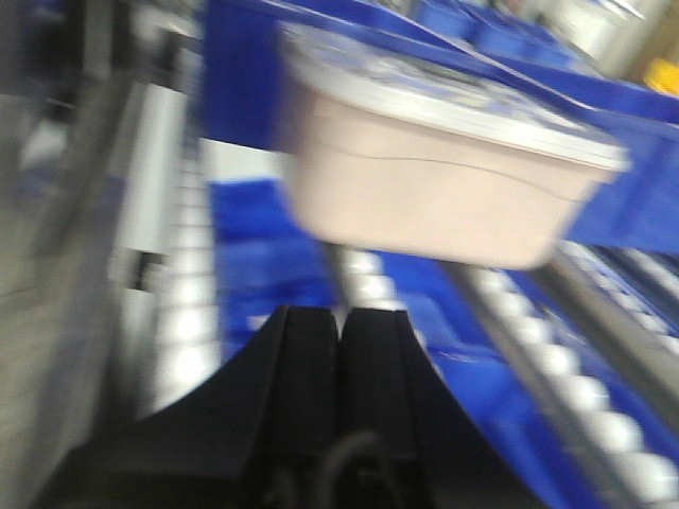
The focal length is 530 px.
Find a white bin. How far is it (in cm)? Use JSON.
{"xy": [418, 161], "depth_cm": 42.0}
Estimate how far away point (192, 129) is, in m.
0.66
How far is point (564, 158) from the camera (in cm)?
44.0
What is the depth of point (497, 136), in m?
0.41
